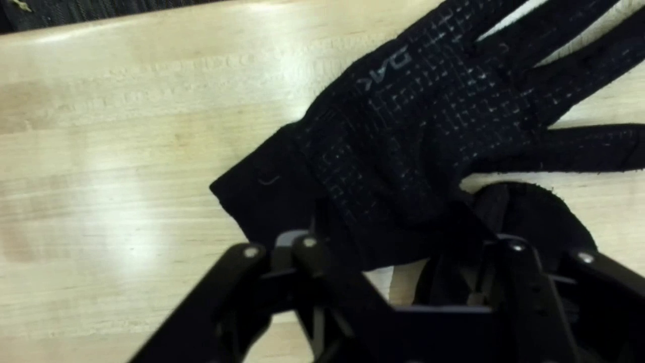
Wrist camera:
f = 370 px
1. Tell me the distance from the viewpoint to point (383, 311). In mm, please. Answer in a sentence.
The distance between the lens and point (383, 311) is 85 millimeters.
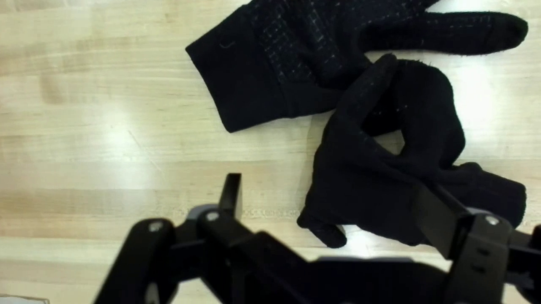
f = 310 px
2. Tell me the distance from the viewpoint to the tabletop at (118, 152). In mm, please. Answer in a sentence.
The distance between the lens and the tabletop at (118, 152) is 277 millimeters.
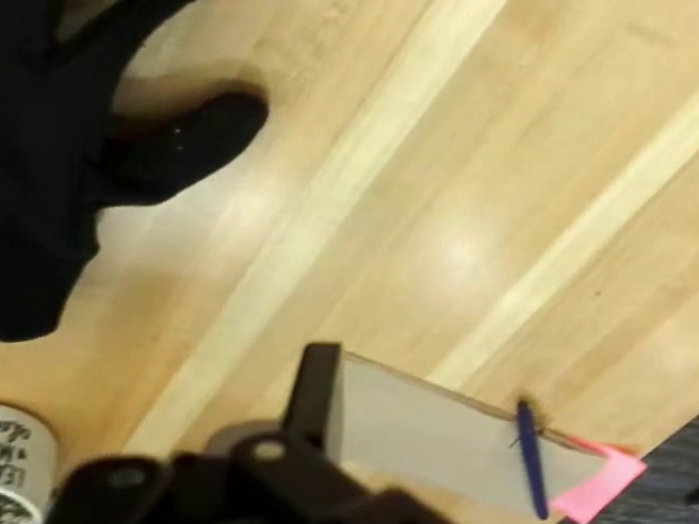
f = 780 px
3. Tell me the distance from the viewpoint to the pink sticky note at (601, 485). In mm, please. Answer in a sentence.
The distance between the lens and the pink sticky note at (601, 485) is 557 millimeters.
